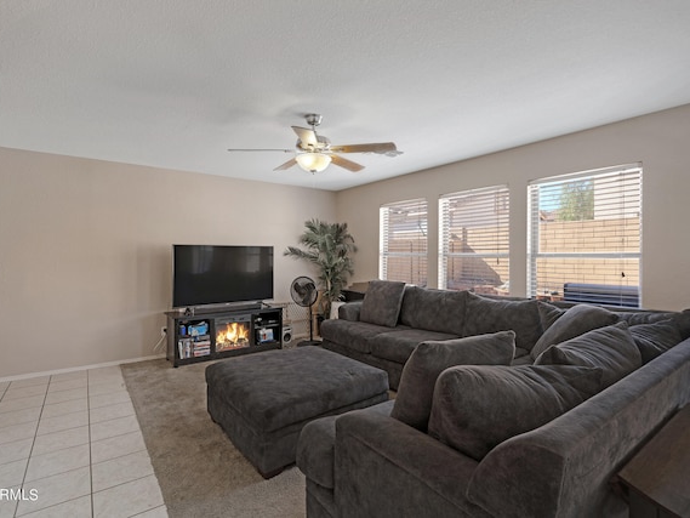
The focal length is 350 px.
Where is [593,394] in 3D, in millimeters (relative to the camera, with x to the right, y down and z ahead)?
(867, 474, 1243)

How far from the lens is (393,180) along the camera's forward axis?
545 centimetres

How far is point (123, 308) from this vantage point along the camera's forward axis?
4.42 metres

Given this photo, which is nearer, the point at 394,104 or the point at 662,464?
the point at 662,464

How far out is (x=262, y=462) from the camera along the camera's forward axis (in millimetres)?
2094

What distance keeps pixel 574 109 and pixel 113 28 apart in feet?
10.7

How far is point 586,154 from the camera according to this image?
11.1ft

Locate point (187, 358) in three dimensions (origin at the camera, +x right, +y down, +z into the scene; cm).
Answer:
(-195, 123, 434)

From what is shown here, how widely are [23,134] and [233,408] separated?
10.8 feet

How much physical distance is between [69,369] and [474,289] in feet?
16.2

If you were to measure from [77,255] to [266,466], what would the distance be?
3.62m

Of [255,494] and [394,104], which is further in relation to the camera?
[394,104]

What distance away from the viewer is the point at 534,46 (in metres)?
2.02

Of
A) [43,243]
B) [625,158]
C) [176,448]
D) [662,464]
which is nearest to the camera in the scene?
[662,464]

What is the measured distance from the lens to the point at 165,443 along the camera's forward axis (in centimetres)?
253

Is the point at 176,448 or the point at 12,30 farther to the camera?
the point at 176,448

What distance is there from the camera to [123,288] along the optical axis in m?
4.41

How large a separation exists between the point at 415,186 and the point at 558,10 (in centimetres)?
338

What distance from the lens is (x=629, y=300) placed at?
10.5 feet

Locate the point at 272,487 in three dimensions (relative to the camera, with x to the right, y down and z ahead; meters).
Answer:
(-0.43, 1.34, 2.07)

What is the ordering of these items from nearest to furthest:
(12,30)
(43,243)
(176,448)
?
(12,30) < (176,448) < (43,243)

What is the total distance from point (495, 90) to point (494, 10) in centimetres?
90

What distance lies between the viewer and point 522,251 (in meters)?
3.91
